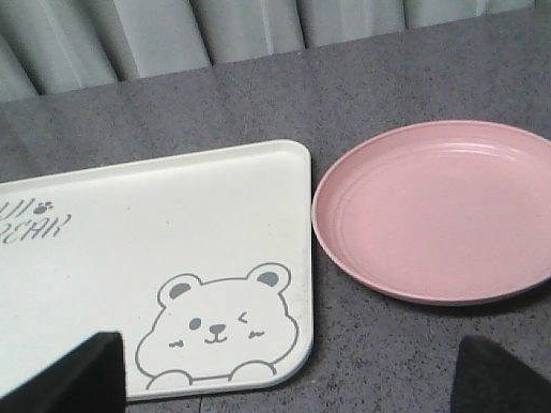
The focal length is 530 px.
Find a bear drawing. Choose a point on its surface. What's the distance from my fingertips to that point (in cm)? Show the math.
Where the fingertips would meet: pixel (293, 372), depth: about 12.0 cm
Bear drawing: pixel (226, 329), depth: about 37.8 cm
Ahead = object depth - fingertip depth = 37.8 - 12.0 = 25.8 cm
Right of the fingertips: about -4.8 cm
Down from the fingertips: about 3.3 cm
Total distance = sqrt(ahead^2 + right^2 + down^2) = sqrt(25.8^2 + (-4.8)^2 + 3.3^2) = 26.4 cm
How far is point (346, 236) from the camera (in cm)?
41.2
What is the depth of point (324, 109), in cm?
57.5
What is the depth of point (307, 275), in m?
0.389
